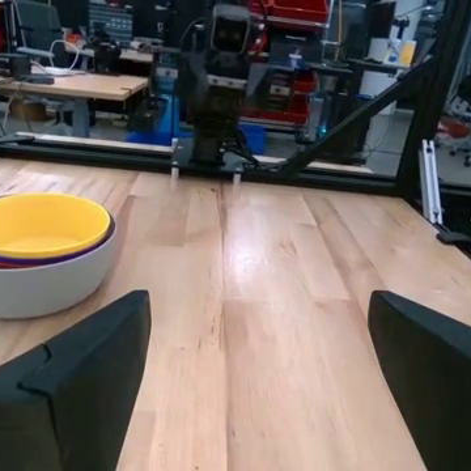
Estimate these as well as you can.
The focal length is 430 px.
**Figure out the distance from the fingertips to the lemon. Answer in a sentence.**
I don't see the lemon anywhere in the frame.

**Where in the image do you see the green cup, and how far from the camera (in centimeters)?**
I can't tell, because I don't see any green cup.

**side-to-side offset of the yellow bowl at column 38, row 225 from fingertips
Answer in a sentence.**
Compared with the fingertips, the yellow bowl at column 38, row 225 sits off to the side by 20.6cm left.

